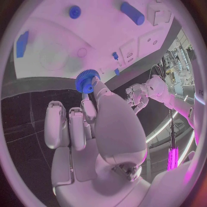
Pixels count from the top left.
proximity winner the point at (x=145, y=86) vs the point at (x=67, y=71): point at (x=67, y=71)
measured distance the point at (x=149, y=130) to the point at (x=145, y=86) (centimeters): 127
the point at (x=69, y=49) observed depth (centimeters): 9
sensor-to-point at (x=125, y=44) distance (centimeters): 13
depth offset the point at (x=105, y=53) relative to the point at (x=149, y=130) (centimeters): -84
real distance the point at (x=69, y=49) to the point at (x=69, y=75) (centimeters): 8
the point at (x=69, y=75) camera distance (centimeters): 16
